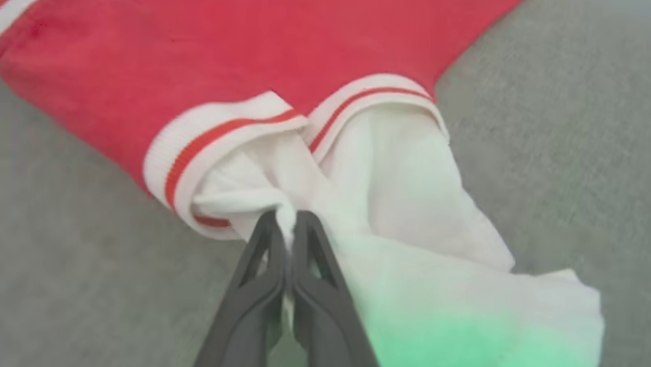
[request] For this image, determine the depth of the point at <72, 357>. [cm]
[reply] About 13.1 cm.
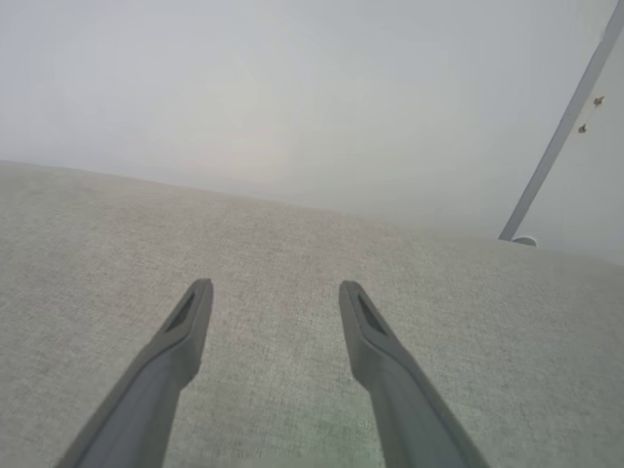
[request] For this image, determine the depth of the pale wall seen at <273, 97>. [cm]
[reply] About 44.0 cm.
